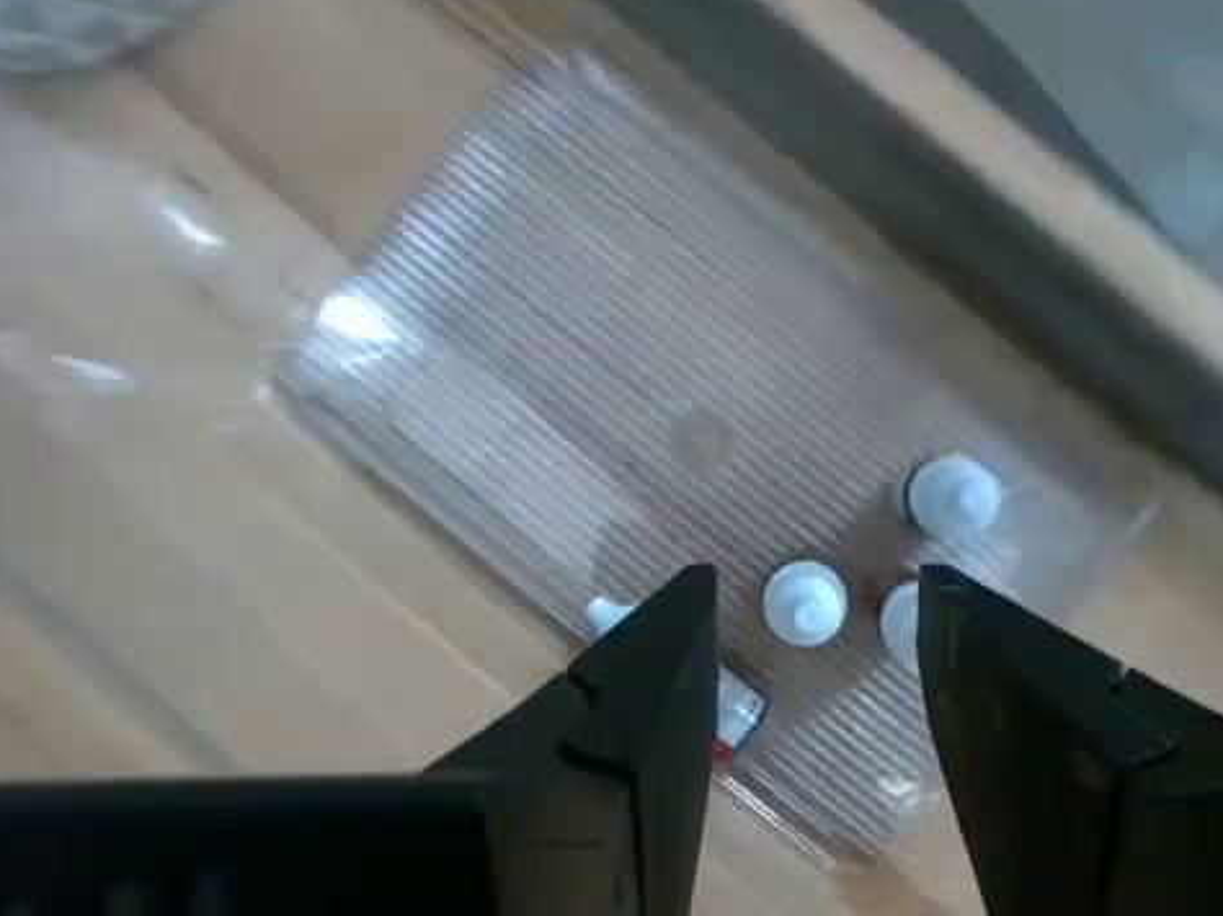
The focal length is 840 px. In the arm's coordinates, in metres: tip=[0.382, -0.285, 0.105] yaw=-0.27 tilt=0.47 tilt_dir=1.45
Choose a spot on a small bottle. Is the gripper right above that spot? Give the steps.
Small bottle: pixel (803, 597)
Spot straight below the gripper: (812, 571)
Error right in the picture ≈ -0.002 m
Error up in the picture ≈ -0.007 m
Picture right, in the arm's axes = (cos(yaw), sin(yaw)) = (cos(-0.27), sin(-0.27)) = (0.964, -0.267)
Picture up, in the arm's axes = (-sin(yaw), cos(yaw)) = (0.267, 0.964)
Move = error right × picture right + error up × picture up = -0.002 × (0.964, -0.267) + (-0.007) × (0.267, 0.964) = (-0.004, -0.006) m
New position = tip + move = (0.382, -0.285) + (-0.004, -0.006) = (0.378, -0.291) m
Distance to move = √((-0.004)² + (-0.006)²) = 0.007 m
Lined up (within 0.02 m)? 0.007 < 0.02, so yes
